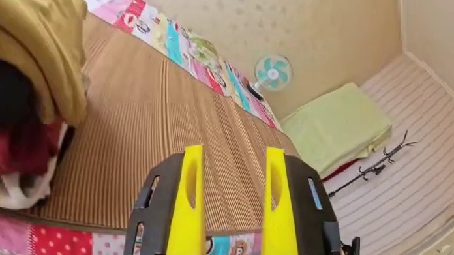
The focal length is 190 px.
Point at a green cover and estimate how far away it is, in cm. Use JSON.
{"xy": [336, 124], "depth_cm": 222.0}
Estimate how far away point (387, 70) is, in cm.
221.4
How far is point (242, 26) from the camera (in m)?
1.467
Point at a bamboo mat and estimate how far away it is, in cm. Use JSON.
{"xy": [182, 119], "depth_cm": 62.6}
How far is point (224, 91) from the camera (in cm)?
116.4
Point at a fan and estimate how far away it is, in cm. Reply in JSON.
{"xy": [272, 72], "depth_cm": 162.8}
